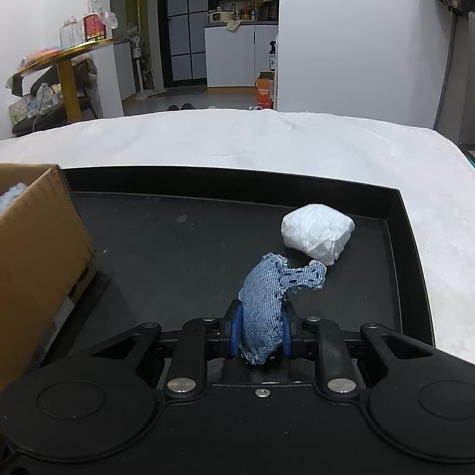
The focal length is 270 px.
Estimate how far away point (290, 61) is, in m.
1.054
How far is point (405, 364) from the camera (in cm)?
6.4
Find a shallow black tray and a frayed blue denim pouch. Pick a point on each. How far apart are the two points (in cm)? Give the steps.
Shallow black tray: pixel (407, 256), depth ≈ 15.8 cm
Frayed blue denim pouch: pixel (268, 296), depth ≈ 12.5 cm
Difference across the image ≈ 9.2 cm
Depth difference = 15.8 - 12.5 = 3.3 cm
Total distance = sqrt(difference across the image^2 + depth difference^2) = sqrt(9.2^2 + 3.3^2) = 9.8 cm
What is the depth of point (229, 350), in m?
0.096
